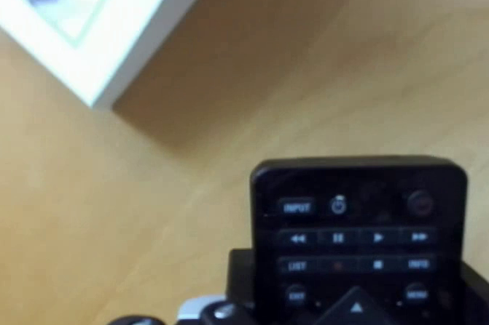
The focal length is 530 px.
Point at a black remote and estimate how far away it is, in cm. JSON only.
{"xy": [356, 217], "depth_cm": 14.1}
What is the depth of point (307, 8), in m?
0.19
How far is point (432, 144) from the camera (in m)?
0.19
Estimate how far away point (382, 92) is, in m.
0.19
